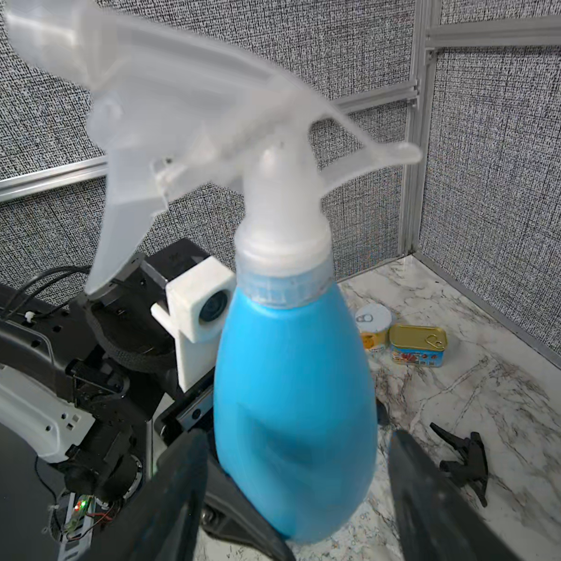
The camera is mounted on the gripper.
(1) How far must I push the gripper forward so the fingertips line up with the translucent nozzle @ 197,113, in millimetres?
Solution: About 18 millimetres, forward only.
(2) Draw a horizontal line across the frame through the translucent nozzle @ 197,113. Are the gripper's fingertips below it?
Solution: Yes.
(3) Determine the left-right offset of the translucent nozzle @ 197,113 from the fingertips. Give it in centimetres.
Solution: It's 2.5 centimetres to the left.
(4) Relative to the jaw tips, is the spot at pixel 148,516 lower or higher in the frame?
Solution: In the frame, the spot at pixel 148,516 appears lower than the jaw tips.
